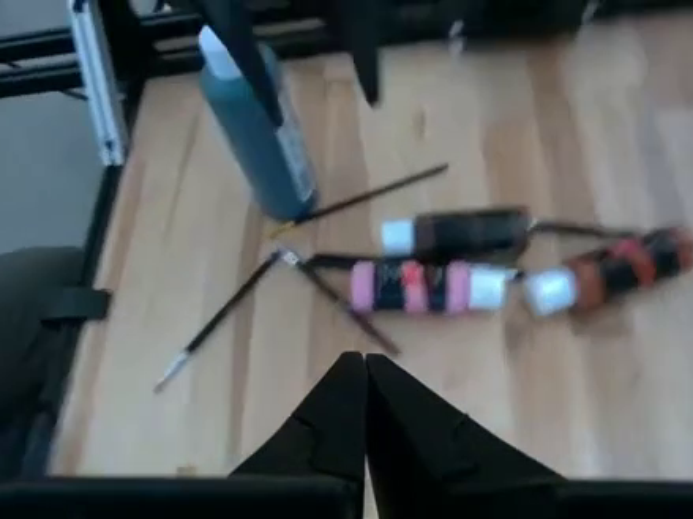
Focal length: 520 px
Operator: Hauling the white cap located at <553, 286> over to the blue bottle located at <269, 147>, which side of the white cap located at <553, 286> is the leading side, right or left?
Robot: left
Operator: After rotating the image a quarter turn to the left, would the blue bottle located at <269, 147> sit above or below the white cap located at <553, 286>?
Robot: below
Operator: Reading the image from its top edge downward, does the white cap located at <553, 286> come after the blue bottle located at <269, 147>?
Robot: yes
